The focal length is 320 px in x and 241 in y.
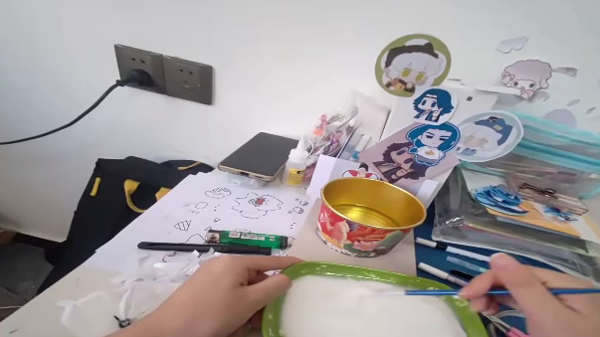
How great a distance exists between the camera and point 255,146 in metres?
0.513

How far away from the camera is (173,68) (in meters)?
0.596

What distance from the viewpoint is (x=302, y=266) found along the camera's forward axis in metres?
0.268

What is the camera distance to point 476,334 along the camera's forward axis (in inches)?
8.43

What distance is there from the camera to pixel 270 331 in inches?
7.84

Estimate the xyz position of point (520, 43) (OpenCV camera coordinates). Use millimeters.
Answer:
(307, -229, 463)

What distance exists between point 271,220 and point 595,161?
1.461 ft

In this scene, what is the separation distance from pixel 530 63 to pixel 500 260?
0.442 m

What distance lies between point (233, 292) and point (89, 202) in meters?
0.656

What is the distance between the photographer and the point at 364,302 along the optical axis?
24.0 centimetres

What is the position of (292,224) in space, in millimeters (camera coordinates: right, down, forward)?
(-9, 92, 382)

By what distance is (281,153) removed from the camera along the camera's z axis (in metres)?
0.526

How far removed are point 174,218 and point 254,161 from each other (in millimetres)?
172

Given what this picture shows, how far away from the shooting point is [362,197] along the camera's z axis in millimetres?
348

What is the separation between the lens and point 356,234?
0.285 metres

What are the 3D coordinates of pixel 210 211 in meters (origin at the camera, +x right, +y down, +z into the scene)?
(-0.109, 0.070, 0.384)
